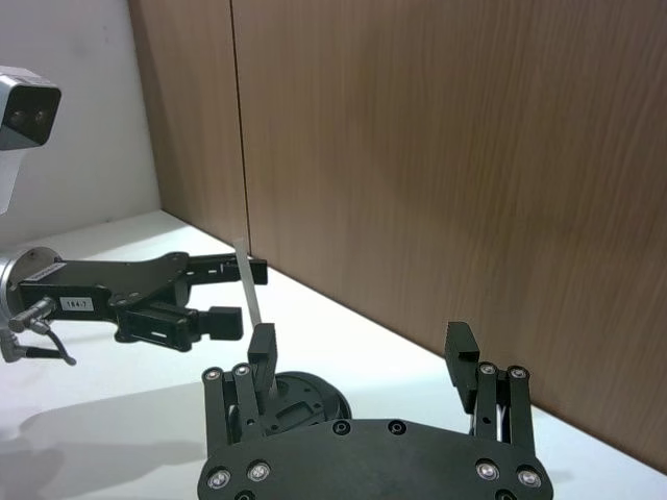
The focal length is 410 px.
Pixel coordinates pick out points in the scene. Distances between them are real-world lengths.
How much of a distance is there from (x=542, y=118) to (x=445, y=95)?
9.5cm

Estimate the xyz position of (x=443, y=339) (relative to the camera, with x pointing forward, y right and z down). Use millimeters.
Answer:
(495, 131, 108)

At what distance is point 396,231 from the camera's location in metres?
0.494

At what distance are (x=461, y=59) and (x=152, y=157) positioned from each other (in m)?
0.774

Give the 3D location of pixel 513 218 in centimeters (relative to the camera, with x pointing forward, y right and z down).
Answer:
(38.7, 16.8, -3.0)

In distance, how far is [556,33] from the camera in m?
0.315

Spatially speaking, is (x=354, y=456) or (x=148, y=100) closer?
(x=354, y=456)

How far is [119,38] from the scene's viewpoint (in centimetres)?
80.3

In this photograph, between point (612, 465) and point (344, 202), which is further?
point (344, 202)

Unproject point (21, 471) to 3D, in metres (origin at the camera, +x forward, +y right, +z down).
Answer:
(0.361, -0.279, 0.197)

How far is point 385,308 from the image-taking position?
552 millimetres

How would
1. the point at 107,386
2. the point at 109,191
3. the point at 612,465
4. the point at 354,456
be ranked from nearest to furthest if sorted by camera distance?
1. the point at 354,456
2. the point at 612,465
3. the point at 107,386
4. the point at 109,191

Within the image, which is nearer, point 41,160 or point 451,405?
point 451,405

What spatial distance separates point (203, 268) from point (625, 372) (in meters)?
0.370

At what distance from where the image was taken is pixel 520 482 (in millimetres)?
110

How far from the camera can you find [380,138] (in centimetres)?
46.7

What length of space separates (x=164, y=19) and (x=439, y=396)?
0.749 meters

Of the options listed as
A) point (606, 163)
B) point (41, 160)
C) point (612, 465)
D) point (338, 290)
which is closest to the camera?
point (606, 163)

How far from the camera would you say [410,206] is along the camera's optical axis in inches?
18.44

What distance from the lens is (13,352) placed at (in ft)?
0.964

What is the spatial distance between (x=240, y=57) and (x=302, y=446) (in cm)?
60.5

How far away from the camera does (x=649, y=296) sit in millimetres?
327

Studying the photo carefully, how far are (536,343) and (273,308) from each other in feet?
1.152
